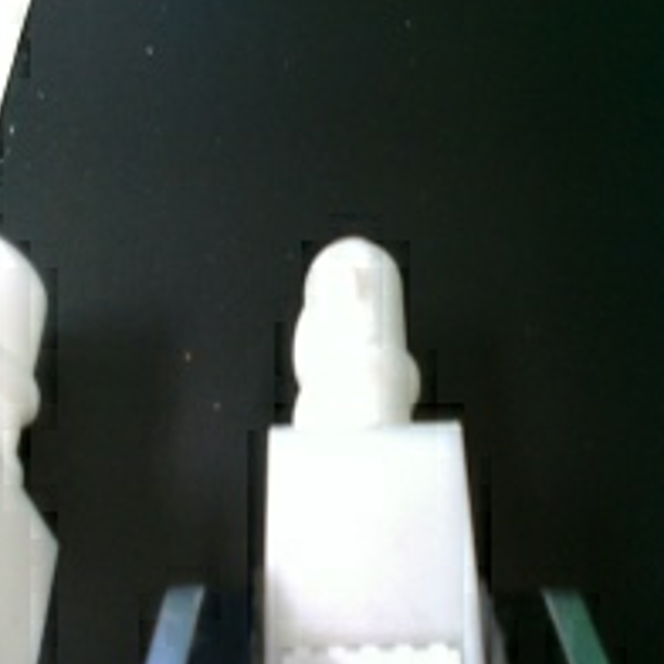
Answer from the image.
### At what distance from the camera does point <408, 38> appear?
~0.158 m

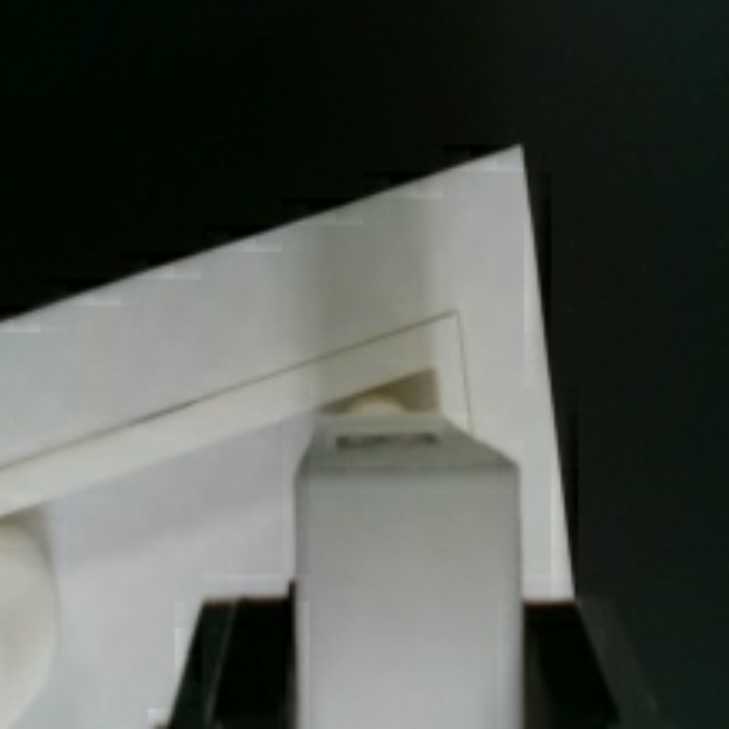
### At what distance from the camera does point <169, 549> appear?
~0.163 m

